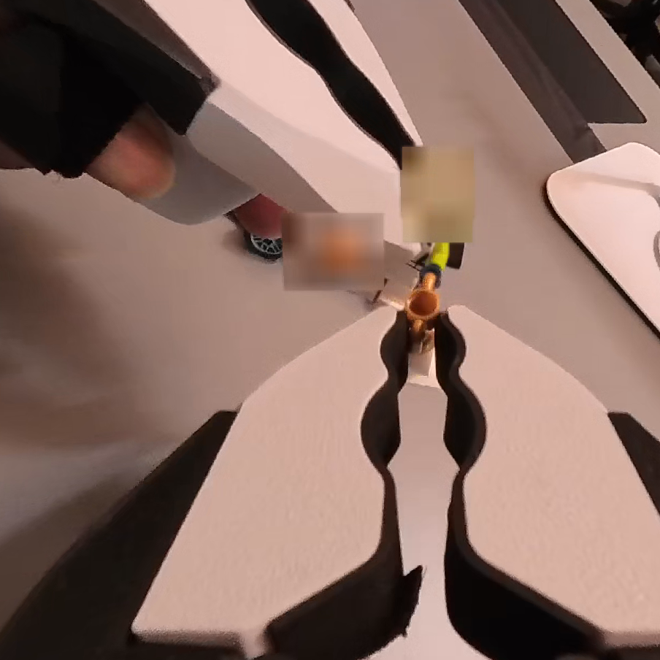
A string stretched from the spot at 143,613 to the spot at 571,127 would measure 43.9cm.
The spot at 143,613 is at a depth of 6.8cm.
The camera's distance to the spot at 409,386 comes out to 24.8cm.
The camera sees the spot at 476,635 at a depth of 7.3cm.
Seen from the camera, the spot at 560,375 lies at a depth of 9.8cm.
